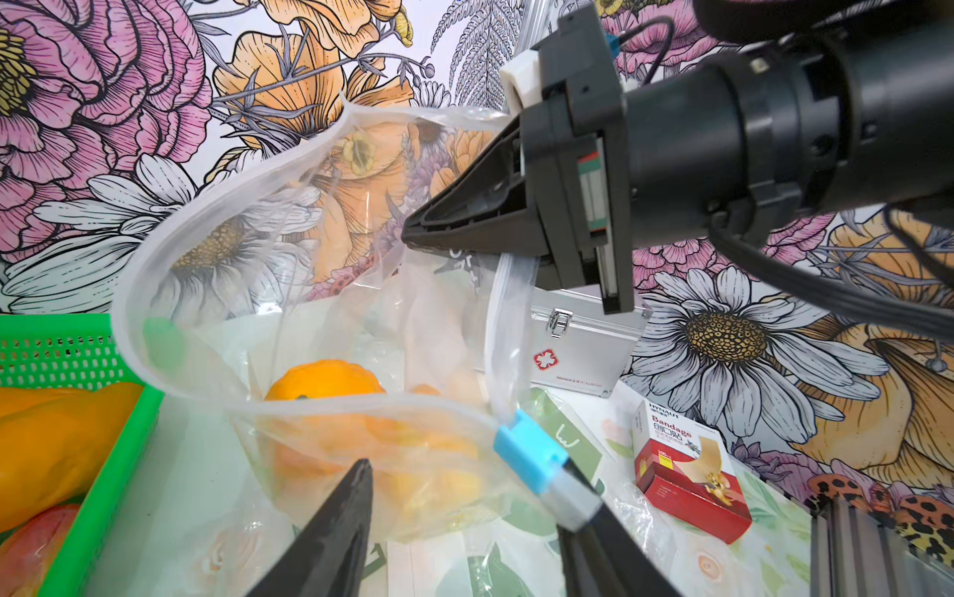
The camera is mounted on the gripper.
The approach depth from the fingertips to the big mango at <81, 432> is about 12 centimeters.
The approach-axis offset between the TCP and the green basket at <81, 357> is 20 centimeters.
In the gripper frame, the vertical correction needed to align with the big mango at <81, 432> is 12 centimeters down.
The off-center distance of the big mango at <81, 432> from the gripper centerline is 30 centimeters left.
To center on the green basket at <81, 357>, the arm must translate left.
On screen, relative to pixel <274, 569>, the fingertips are higher.
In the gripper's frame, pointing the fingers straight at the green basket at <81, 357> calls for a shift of 38 centimeters left and 12 centimeters down.
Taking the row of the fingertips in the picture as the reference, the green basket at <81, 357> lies above it.
